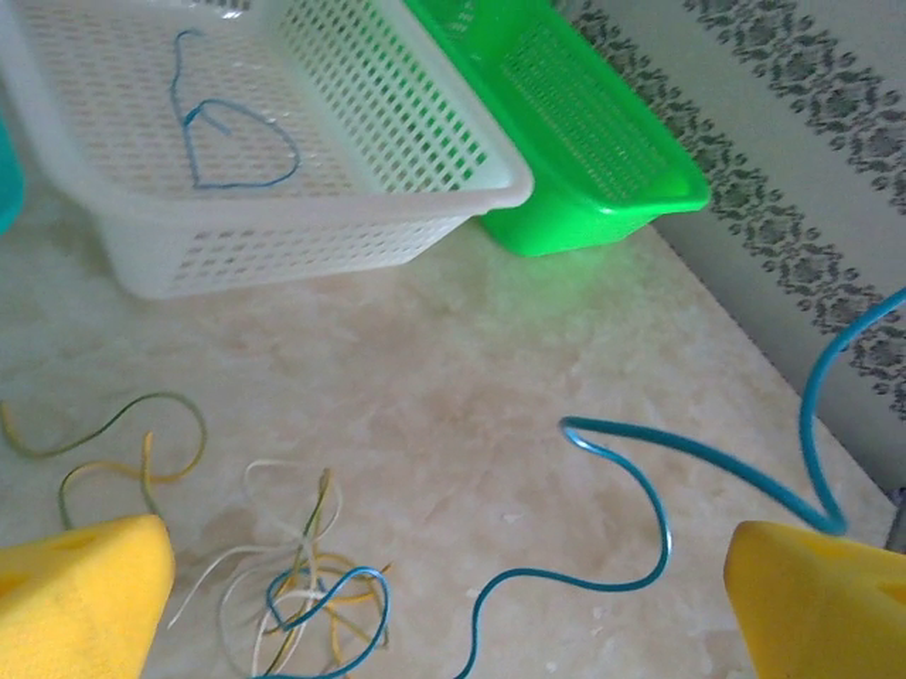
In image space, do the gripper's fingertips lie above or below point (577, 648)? The gripper's fingertips appear above point (577, 648) in the picture.
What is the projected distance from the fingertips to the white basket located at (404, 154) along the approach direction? Something like 0.359 metres.
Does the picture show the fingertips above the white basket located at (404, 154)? No.
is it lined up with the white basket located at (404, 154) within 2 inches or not Yes.
